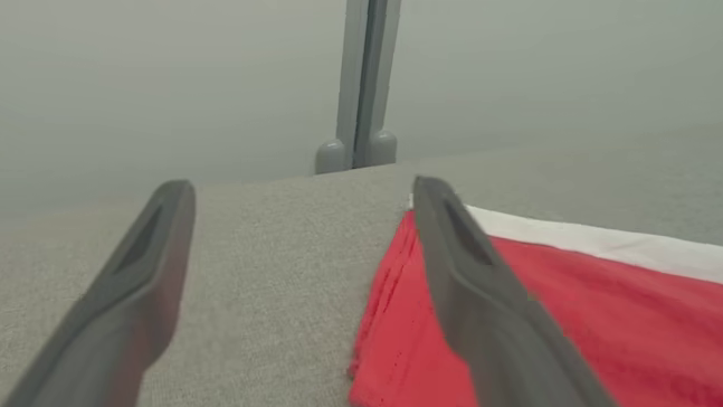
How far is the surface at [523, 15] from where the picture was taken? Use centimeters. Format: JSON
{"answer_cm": 71.0}
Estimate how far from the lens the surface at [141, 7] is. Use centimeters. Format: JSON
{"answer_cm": 51.1}
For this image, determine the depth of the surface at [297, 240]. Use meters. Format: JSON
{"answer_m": 0.318}
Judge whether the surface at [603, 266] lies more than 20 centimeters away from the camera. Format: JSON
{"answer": true}
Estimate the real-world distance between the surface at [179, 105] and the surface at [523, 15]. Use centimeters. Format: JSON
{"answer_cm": 45.0}
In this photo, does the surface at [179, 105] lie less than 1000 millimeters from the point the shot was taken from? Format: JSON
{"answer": true}
